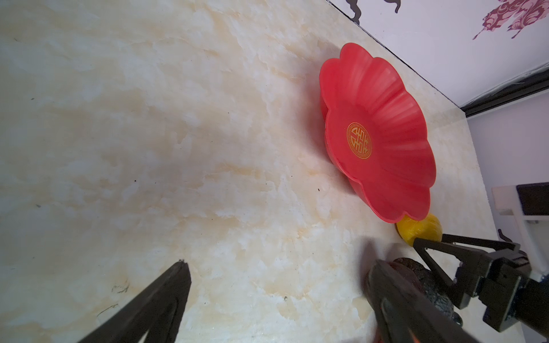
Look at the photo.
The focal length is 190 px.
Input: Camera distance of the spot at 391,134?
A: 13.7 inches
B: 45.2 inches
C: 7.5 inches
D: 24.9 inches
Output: A
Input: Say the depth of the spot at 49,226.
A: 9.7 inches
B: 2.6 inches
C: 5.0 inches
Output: C
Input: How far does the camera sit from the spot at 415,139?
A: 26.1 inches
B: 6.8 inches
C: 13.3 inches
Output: C
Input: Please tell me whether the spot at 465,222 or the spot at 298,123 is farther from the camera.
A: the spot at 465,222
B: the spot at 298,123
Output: A
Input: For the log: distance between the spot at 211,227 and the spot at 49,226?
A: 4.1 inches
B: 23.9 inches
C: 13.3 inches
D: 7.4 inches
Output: A
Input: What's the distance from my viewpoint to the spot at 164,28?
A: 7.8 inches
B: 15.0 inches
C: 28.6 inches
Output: A
